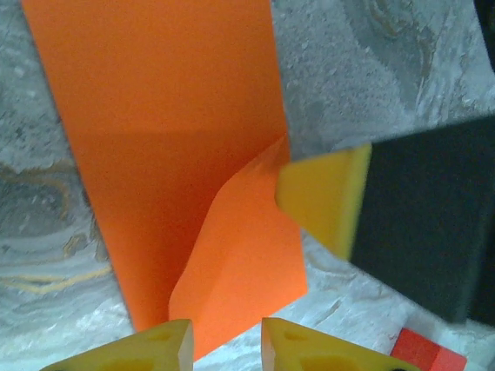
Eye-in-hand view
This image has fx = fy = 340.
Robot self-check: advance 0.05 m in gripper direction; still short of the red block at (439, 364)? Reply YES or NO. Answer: YES.
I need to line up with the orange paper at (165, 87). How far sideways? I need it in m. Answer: 0.023 m left.
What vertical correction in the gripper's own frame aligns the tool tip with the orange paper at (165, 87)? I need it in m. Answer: 0.057 m up.
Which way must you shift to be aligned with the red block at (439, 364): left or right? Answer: Right.
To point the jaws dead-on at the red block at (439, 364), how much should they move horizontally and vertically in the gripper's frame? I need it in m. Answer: 0.161 m right / 0.142 m down.
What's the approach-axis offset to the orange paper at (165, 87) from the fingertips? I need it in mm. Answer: About 70 mm.
